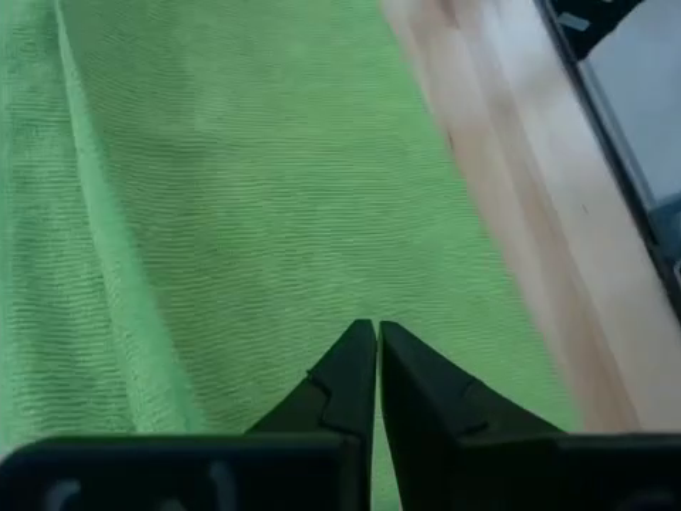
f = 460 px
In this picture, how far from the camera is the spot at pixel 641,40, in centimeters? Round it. 270
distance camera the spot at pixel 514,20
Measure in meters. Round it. 0.36
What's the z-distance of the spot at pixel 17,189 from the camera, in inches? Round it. 6
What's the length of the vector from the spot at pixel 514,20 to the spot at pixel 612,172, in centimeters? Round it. 15
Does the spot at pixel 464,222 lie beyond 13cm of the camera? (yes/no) yes
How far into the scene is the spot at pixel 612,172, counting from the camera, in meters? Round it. 0.31
